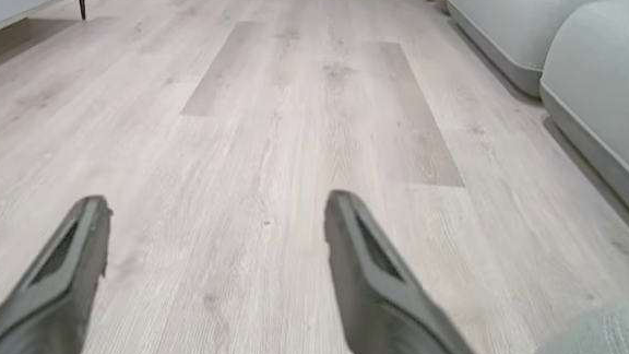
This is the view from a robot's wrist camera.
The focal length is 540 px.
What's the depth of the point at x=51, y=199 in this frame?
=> about 1.14m
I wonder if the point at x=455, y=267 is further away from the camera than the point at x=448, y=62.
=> nope
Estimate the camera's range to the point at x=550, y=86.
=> about 1.60m
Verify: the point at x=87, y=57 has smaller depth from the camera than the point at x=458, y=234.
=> nope
